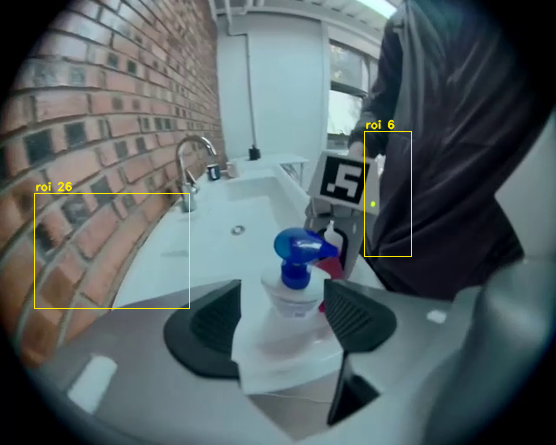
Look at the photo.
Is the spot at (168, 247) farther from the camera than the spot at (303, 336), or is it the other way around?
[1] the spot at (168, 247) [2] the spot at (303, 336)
[1]
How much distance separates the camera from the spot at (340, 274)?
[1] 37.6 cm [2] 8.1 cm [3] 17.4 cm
[3]
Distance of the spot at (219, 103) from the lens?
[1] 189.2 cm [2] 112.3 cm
[2]
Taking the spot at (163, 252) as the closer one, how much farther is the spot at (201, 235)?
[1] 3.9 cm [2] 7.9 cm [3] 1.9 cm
[2]
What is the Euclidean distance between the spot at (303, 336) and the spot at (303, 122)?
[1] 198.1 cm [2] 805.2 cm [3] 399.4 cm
[1]
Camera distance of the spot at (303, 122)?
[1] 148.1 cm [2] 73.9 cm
[1]
